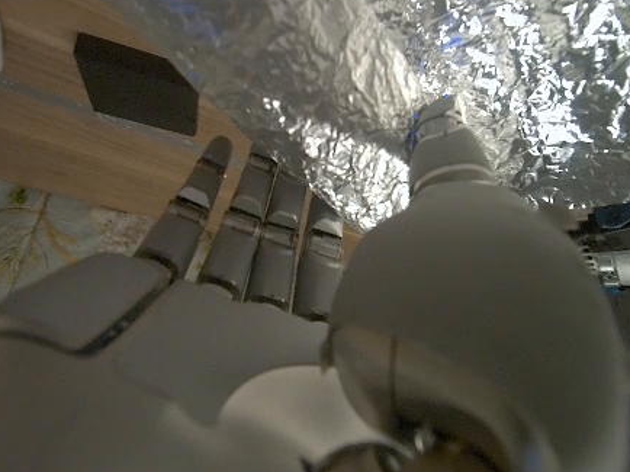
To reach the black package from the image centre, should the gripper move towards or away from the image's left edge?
towards
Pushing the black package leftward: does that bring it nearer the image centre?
no
